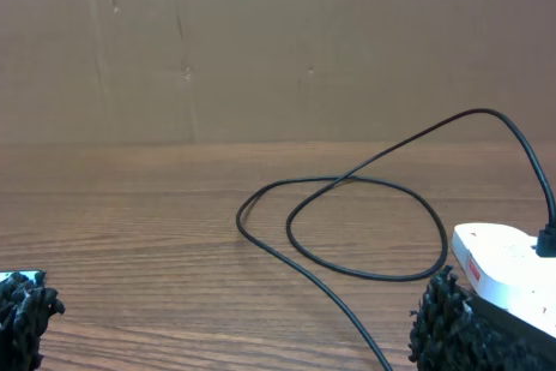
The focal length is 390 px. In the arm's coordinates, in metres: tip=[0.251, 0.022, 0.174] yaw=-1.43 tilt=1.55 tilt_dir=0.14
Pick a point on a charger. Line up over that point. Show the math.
Charger: pixel (521, 265)
Going straight down, the gripper lands: below the image
Gap right in the image ≈ 0.194 m
Gap up in the image ≈ 0.142 m
Image right, in the arm's axes = (cos(yaw), sin(yaw)) = (cos(-1.43), sin(-1.43)) = (0.140, -0.990)
Image up, in the arm's axes = (-sin(yaw), cos(yaw)) = (0.990, 0.140)
Move = gap right × image right + gap up × image up = 0.194 × (0.140, -0.990) + 0.142 × (0.990, 0.140) = (0.168, -0.172) m
Target = tip + move = (0.251, 0.022) + (0.168, -0.172) = (0.419, -0.150) m
Length of the move = √(0.168² + (-0.172)²) = 0.240 m
Lined up to begin with (within 0.02 m)? 0.240 ≥ 0.02, so no
